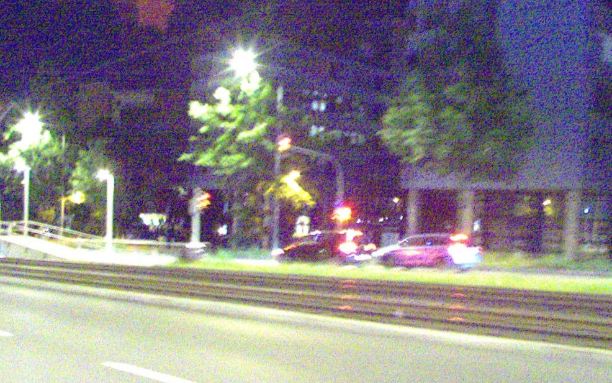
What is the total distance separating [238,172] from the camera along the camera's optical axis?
1643 inches

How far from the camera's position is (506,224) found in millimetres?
48071

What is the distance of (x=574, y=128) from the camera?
38.4m

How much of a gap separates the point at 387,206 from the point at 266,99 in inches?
1442

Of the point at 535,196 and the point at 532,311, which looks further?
the point at 535,196

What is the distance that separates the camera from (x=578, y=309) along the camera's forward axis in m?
10.6

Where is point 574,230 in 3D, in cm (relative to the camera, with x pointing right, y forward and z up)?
(1691, 3857, -240)

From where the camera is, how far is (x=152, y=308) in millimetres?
10460

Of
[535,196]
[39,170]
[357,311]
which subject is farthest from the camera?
[39,170]

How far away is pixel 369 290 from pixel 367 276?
330 centimetres

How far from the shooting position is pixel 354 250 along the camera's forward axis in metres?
22.8

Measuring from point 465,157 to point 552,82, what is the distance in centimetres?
1303

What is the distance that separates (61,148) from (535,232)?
46579 mm

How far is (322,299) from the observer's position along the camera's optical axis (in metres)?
12.0

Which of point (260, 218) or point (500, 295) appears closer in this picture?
point (500, 295)

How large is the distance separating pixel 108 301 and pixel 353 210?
50902mm

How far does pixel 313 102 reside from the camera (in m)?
68.5

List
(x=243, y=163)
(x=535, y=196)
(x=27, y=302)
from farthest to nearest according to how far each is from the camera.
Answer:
1. (x=535, y=196)
2. (x=243, y=163)
3. (x=27, y=302)

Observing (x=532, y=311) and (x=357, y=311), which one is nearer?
(x=357, y=311)

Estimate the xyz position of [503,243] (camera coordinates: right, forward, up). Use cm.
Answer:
(1553, 4837, -397)

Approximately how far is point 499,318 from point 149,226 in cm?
6589

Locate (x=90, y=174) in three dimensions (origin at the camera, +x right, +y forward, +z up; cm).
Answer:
(-2141, 6235, 163)

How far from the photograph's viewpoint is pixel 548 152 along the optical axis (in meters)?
39.5
